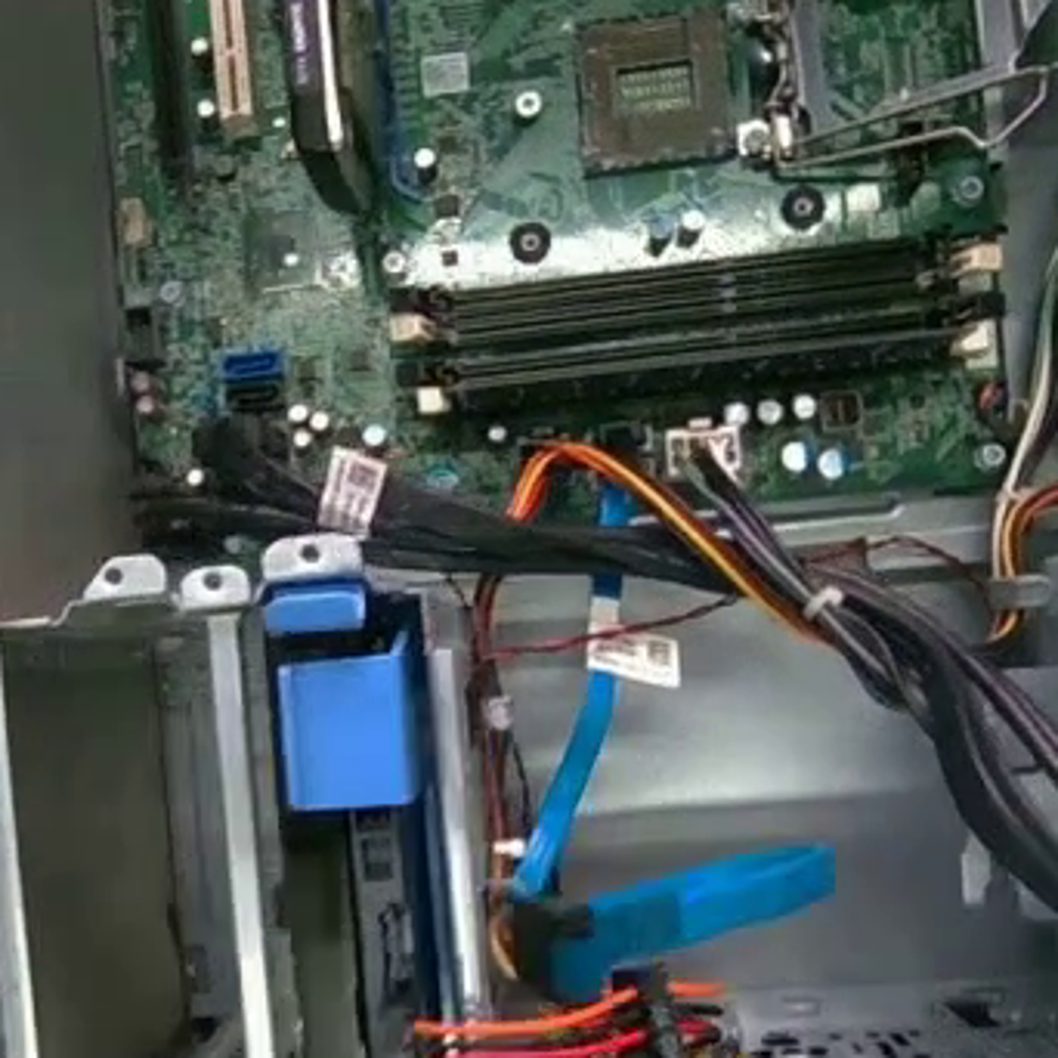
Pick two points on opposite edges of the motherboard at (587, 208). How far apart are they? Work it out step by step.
Physical size: about 24.7 cm
Edges: (119, 208), (1000, 208)
Size in the image = 1000 - 119 = 881 px
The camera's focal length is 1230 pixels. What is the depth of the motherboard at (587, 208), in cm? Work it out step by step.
Distance from the camera = focal length * physical size / size in the image = 1230 * 24.7 / 881 = 34.5 cm
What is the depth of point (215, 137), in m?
0.357
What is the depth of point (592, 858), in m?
0.367
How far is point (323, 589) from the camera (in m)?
0.215
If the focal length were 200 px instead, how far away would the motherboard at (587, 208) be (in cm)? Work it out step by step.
Distance from the camera = focal length * physical size / size in the image = 200 * 24.7 / 881 = 5.6 cm
